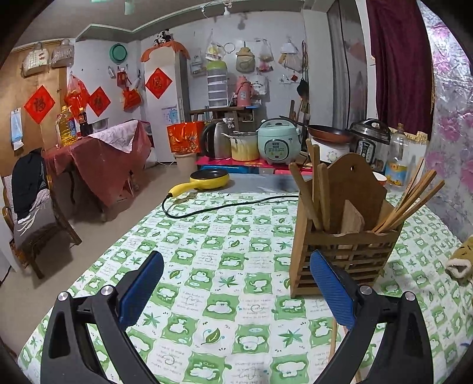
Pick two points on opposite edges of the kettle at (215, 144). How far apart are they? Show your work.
Real size ≈ 21.4 cm
Opposite edges: (213, 122), (217, 159)
Size in pixels = √((217 − 213)² + (159 − 122)²) = 37 px
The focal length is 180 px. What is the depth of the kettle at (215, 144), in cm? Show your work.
Depth = focal length × real size / size in pixels = 180 × 21.4 / 37 = 104.1 cm
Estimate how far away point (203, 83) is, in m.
2.09
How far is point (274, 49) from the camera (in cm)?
168.1
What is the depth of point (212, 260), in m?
0.31
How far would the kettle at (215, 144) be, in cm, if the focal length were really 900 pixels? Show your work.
Depth = focal length × real size / size in pixels = 900 × 21.4 / 37 = 520.5 cm
